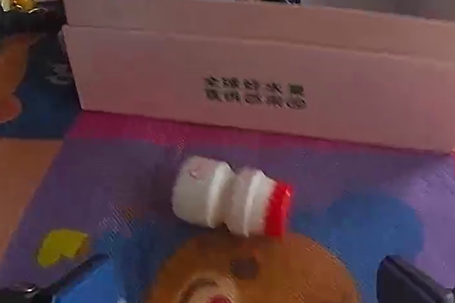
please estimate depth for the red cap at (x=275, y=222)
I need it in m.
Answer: about 0.18 m
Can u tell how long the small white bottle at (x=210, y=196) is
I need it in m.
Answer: about 0.04 m
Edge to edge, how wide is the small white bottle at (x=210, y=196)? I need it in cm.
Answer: about 2 cm
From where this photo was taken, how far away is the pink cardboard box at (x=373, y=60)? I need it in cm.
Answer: about 20 cm
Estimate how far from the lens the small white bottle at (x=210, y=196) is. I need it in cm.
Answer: about 18 cm
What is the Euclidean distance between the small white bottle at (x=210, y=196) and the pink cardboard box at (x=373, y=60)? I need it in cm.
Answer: about 9 cm
